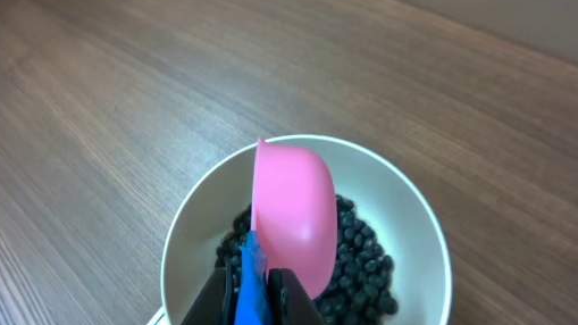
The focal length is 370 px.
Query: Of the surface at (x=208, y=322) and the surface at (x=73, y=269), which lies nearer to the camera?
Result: The surface at (x=208, y=322)
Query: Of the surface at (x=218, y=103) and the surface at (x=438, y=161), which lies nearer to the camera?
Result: The surface at (x=438, y=161)
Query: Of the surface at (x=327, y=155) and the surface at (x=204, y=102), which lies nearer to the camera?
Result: The surface at (x=327, y=155)
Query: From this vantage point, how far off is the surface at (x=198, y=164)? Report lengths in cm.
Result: 37.7 cm
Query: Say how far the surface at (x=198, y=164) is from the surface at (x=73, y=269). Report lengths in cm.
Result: 15.8 cm
